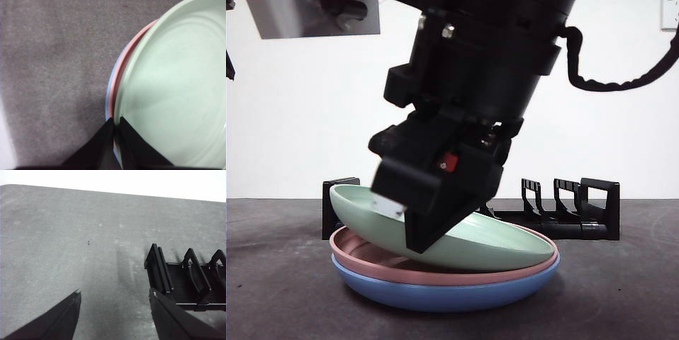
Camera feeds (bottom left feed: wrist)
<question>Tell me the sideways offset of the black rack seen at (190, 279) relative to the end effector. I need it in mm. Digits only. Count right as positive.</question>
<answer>169</answer>
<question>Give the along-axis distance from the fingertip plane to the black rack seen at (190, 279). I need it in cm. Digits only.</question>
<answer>22</answer>
